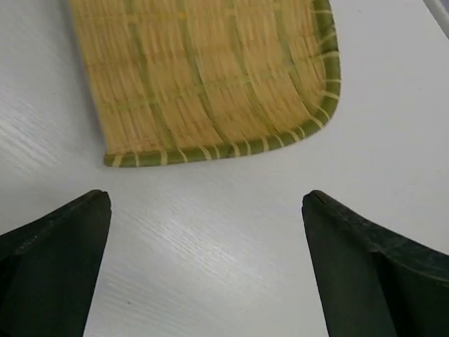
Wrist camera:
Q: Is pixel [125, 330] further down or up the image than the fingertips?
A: Down.
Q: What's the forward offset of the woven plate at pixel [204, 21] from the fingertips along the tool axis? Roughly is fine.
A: 17 cm.
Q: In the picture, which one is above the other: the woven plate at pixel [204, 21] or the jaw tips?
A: The woven plate at pixel [204, 21].
